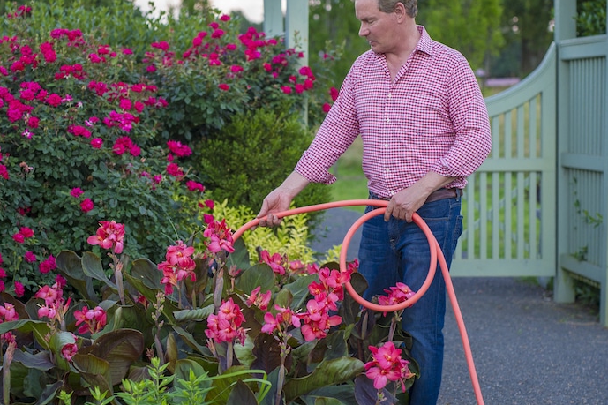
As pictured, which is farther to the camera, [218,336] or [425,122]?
[425,122]

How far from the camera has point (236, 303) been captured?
2.74 m

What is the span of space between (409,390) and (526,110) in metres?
3.41

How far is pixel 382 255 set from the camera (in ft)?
10.4

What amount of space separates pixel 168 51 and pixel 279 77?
74 cm

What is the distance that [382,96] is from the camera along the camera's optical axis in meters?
3.03

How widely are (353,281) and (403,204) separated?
15.4 inches

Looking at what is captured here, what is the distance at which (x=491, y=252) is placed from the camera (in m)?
6.37

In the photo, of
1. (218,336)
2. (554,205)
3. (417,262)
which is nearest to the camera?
(218,336)

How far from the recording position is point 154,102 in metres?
4.65

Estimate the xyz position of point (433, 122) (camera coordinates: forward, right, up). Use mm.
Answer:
(2962, 454, 281)

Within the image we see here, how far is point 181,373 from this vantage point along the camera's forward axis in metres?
2.42

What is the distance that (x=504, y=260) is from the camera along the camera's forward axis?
19.0 feet

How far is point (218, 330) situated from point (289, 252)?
6.85 feet

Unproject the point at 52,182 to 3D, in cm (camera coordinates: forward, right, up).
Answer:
(401, -121, 10)

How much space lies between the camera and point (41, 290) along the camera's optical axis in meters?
2.69

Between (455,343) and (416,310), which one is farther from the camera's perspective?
(455,343)

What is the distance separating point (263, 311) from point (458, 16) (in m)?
12.4

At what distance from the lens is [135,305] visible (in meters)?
2.83

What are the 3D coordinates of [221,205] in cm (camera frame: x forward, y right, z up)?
(490, -49, -2)

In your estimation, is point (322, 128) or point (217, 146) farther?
point (217, 146)

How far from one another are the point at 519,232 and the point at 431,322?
2973 millimetres

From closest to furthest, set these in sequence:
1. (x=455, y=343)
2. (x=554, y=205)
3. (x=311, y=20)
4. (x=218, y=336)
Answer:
1. (x=218, y=336)
2. (x=455, y=343)
3. (x=554, y=205)
4. (x=311, y=20)
